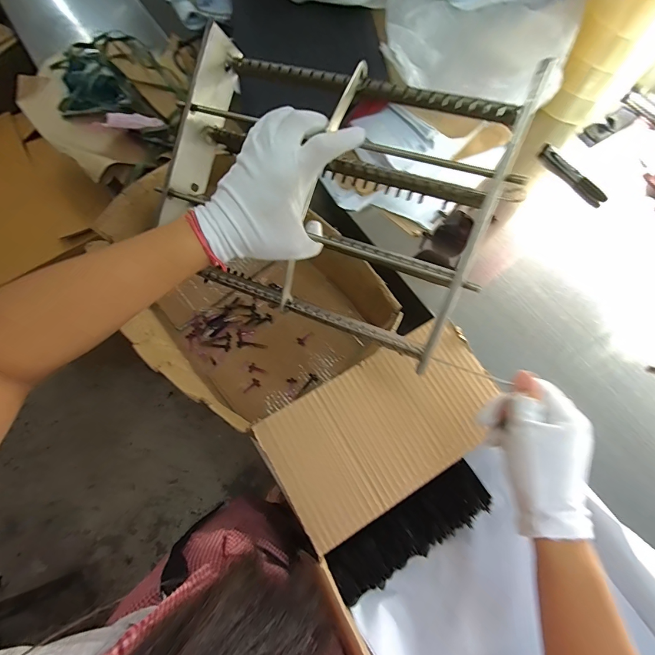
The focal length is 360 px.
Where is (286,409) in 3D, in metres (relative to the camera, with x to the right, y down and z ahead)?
(-0.046, 0.091, 0.398)

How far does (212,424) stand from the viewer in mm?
1283

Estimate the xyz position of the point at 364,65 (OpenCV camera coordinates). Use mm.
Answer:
(34, -241, 329)

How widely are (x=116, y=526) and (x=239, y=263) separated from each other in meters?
1.085

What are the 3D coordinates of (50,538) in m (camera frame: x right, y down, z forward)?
(-0.889, 0.677, 1.151)

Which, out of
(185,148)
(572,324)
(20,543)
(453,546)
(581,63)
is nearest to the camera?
(185,148)

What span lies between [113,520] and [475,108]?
1.465 m

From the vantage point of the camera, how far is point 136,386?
4.071ft

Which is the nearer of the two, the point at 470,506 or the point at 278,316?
the point at 470,506

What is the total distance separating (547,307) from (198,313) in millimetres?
539

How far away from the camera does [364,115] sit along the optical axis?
0.531 meters

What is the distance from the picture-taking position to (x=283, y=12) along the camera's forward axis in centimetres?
64.5

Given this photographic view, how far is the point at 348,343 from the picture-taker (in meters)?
0.587

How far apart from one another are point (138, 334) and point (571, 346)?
57.9 cm

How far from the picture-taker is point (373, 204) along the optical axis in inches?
21.45

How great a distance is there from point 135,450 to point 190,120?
120.1 cm

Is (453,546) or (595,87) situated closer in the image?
(453,546)

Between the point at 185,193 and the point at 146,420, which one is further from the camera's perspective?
the point at 146,420

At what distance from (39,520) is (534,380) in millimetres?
1497

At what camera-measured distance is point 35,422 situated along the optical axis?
1.162 meters

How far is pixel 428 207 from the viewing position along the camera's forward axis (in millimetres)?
544

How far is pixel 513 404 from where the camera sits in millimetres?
293

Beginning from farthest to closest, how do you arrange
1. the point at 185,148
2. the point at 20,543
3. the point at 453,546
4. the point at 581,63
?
1. the point at 20,543
2. the point at 581,63
3. the point at 453,546
4. the point at 185,148
